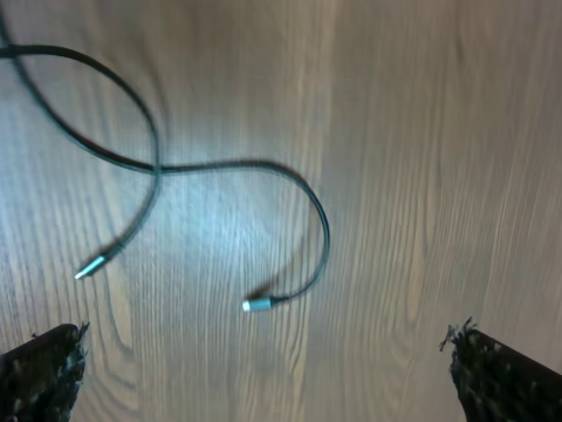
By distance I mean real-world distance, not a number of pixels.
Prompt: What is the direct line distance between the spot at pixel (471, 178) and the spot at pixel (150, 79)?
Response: 30.4cm.

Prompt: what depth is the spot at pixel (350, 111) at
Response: 31.6cm.

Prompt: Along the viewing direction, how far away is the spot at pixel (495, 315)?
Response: 44.6cm.

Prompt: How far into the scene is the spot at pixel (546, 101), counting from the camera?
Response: 37.2cm.

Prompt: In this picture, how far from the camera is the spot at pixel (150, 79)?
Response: 26.6cm.

